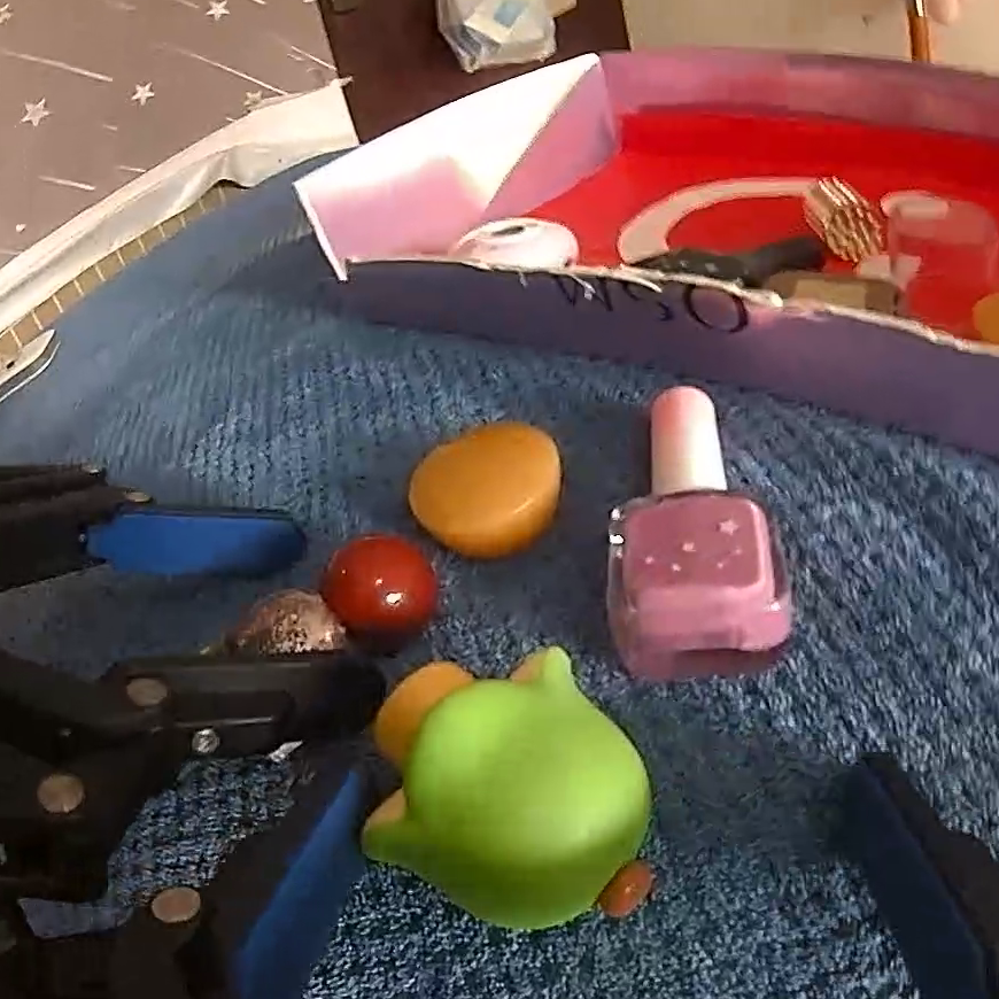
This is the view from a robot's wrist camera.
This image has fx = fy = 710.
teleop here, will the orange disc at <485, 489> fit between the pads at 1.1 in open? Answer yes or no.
No
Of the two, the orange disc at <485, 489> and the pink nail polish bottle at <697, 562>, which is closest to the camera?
pink nail polish bottle
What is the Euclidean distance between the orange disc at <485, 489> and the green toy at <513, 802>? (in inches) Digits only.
3.4
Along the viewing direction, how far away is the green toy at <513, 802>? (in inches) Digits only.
3.7
